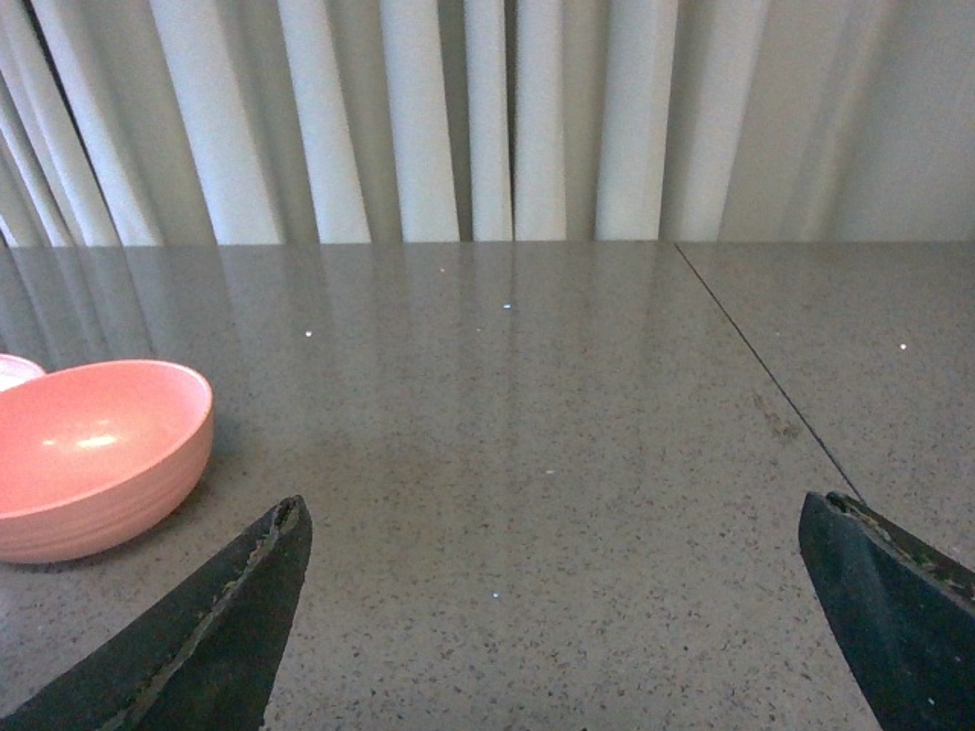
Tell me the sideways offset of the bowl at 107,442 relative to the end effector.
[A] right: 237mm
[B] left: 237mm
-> B
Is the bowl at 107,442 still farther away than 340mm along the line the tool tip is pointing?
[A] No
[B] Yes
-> A
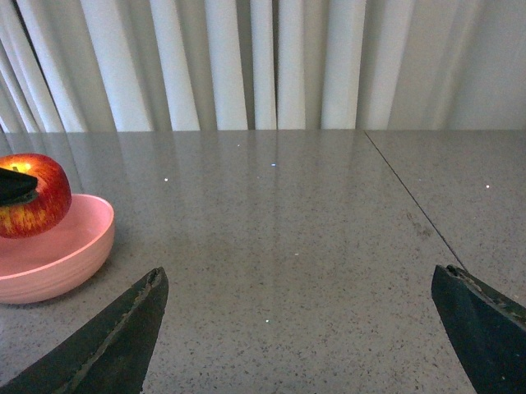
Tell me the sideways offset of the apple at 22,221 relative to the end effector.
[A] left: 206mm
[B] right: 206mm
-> A
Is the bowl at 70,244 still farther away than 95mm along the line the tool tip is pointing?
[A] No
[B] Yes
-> B
